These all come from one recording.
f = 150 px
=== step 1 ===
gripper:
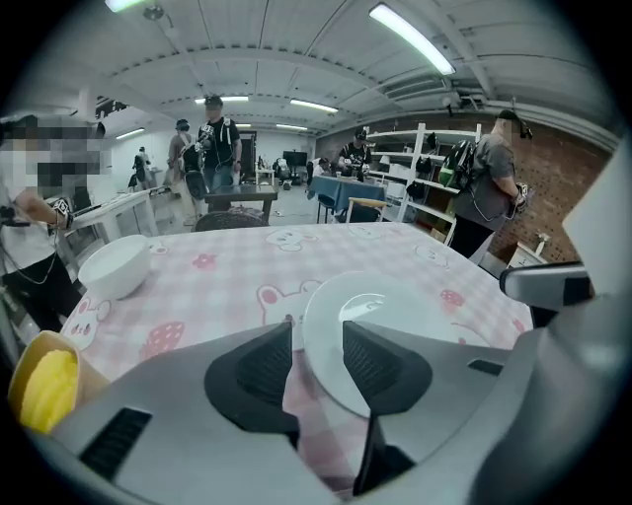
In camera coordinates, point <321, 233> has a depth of 304 mm.
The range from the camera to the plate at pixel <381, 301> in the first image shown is 160 mm.
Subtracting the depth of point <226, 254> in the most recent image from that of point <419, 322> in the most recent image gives -69 mm.
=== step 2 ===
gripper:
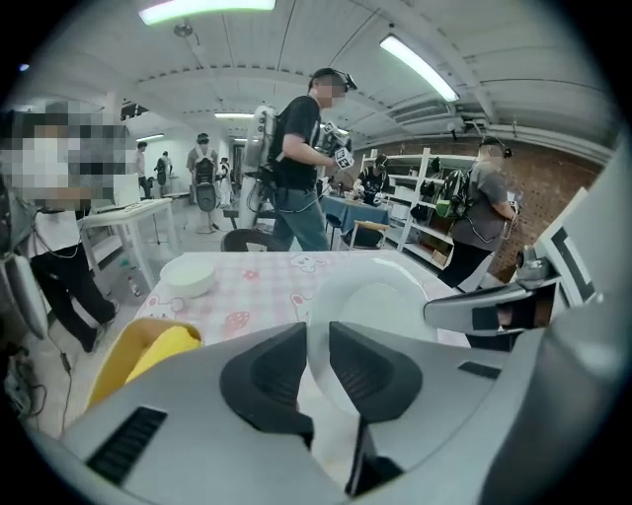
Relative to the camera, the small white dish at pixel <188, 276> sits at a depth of 200 mm.
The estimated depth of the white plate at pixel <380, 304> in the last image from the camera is 133 mm.
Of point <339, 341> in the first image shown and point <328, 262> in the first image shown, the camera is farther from point <328, 262> in the first image shown.
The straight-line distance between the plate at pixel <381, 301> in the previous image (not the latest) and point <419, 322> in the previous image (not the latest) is 48 mm.
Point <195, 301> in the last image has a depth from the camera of 213 mm.
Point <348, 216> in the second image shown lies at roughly 1671 mm from the camera.
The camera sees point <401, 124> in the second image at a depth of 2572 mm.
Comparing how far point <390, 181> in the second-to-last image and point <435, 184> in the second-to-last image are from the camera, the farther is point <390, 181> in the second-to-last image.
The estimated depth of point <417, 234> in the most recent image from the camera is 3070 mm.
